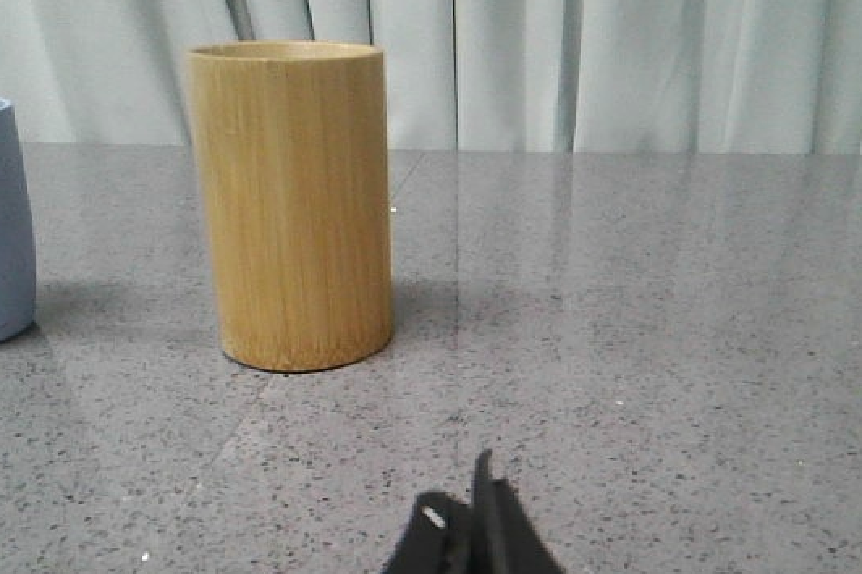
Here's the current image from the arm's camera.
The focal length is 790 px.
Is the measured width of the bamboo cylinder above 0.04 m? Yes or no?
yes
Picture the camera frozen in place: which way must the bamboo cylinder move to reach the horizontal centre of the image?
right
